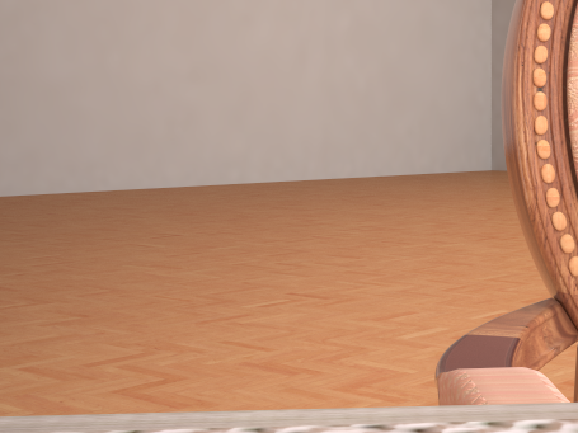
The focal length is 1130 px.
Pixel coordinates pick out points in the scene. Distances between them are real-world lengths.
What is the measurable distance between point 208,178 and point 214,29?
70.5 inches

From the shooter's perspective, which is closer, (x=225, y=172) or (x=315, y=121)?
(x=225, y=172)

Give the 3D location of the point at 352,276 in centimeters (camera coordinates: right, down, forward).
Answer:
(31, 29, 544)

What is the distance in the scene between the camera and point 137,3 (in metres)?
12.8

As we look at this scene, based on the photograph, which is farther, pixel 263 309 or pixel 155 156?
pixel 155 156

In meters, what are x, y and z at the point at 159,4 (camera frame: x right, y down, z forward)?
(-1.48, -2.44, 13.03)

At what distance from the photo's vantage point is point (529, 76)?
652 millimetres

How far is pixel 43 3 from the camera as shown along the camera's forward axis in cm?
1198

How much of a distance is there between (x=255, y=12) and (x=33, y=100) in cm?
334

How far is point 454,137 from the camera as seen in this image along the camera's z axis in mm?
17117

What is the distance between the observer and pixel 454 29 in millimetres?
16969

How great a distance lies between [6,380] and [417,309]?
1704 millimetres

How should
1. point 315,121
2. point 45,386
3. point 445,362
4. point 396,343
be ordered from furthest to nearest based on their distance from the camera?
point 315,121, point 396,343, point 45,386, point 445,362

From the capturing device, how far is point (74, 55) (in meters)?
12.3

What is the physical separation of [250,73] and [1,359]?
10.7 m

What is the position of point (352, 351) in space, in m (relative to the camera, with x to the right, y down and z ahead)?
(0.21, 0.43, 3.66)

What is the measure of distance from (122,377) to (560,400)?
3.01 m

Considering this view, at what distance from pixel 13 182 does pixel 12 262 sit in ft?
19.4

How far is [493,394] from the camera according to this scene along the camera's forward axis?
427 mm

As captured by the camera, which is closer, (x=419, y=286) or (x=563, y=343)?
(x=563, y=343)

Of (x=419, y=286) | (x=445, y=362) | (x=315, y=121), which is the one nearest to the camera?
(x=445, y=362)

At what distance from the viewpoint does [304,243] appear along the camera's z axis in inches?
275

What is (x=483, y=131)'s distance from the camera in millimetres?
17652
